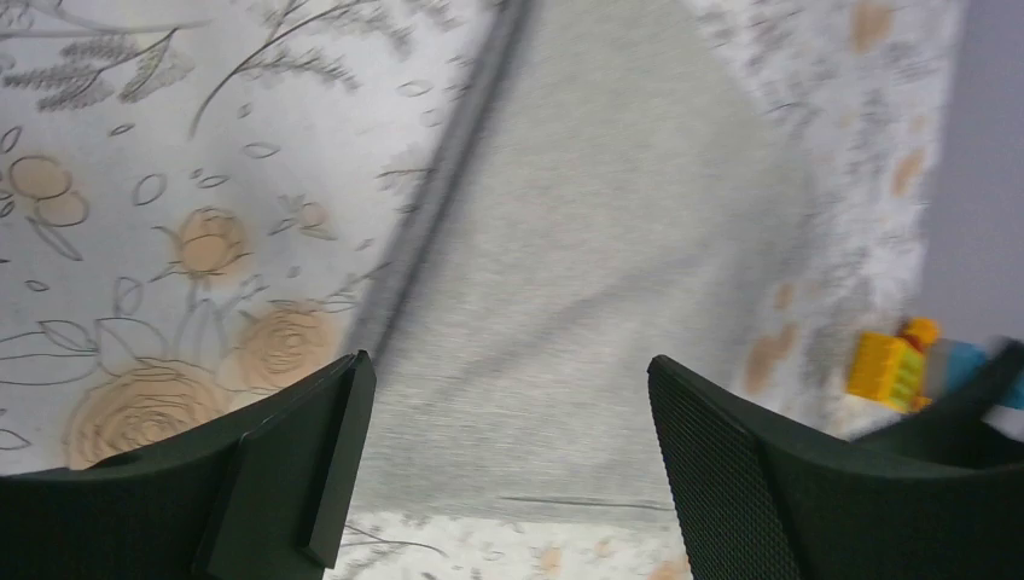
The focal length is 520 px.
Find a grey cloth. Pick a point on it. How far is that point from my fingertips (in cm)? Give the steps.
Where the fingertips would meet: pixel (506, 361), depth ≈ 14.9 cm
Grey cloth: pixel (606, 260), depth ≈ 25.4 cm
Forward = object depth - fingertip depth = 25.4 - 14.9 = 10.5 cm
Right of the fingertips ≈ 4.7 cm
Down from the fingertips ≈ -3.6 cm
Total distance = sqrt(forward^2 + right^2 + down^2) = sqrt(10.5^2 + 4.7^2 + (-3.6)^2) = 12.1 cm
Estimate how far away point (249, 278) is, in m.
0.155
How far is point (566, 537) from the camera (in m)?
0.275
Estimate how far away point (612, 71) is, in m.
0.234
